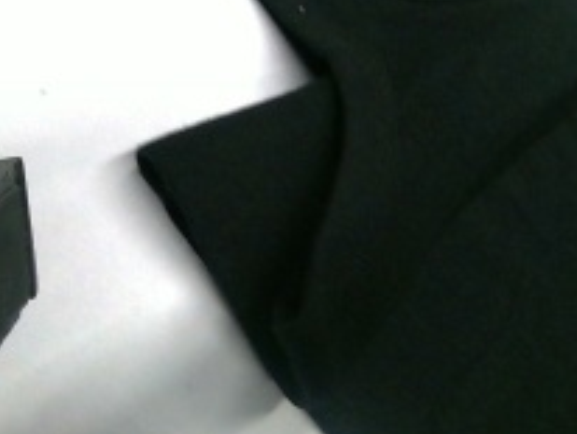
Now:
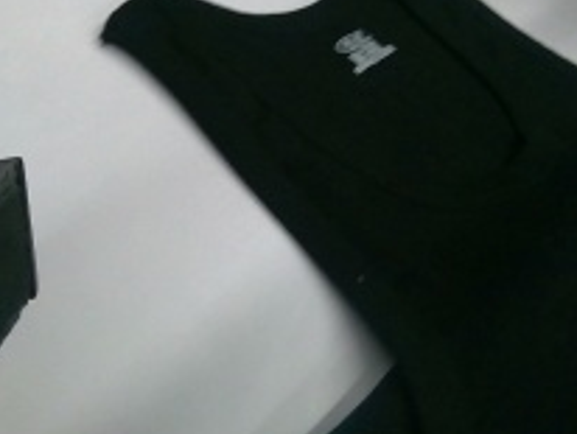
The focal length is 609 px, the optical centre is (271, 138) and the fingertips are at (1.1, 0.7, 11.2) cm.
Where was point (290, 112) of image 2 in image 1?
out of view
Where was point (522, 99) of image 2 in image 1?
out of view
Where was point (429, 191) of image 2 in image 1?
out of view
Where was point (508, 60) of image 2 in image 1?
out of view
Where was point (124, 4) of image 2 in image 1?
out of view
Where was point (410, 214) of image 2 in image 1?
out of view
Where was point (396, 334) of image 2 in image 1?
[338, 56]
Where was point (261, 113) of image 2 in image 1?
out of view
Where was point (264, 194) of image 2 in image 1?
out of view
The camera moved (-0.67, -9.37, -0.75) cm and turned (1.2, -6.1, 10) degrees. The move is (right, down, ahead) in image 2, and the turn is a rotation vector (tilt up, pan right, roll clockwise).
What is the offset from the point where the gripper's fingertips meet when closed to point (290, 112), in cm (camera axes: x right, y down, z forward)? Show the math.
Same point in image 1: out of view, so can't triangulate
Depth ≈ 27.1 cm
Right of the camera = (x − centre x) × depth / focal length = (290 − 271) × 27.1 / 609 = 0.8 cm
Down from the camera = (y − centre y) × depth / focal length = (112 − 138) × 27.1 / 609 = -1.2 cm
Offset = (right, down, depth) − fingertips = (0.8, -1.2, 27.1) − (1.1, 0.7, 11.2) = (-0.3, -1.9, 15.9) cm
Between the fingers? no
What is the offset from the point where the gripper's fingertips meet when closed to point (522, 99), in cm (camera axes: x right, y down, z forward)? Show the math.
Same point in image 1: out of view, so can't triangulate
Depth ≈ 31.5 cm
Right of the camera = (x − centre x) × depth / focal length = (522 − 271) × 31.5 / 609 = 13.0 cm
Down from the camera = (y − centre y) × depth / focal length = (99 − 138) × 31.5 / 609 = -2.0 cm
Offset = (right, down, depth) − fingertips = (13.0, -2.0, 31.5) − (1.1, 0.7, 11.2) = (11.9, -2.7, 20.3) cm
Between the fingers? no
